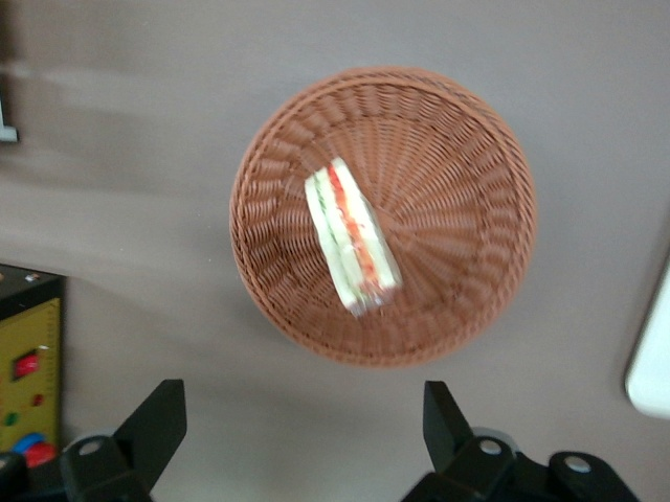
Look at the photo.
**If I'm the end effector, what's the offset to the basket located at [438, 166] from my fingertips (centimeters)?**
Right by 11.6 cm, up by 10.1 cm, forward by 27.2 cm

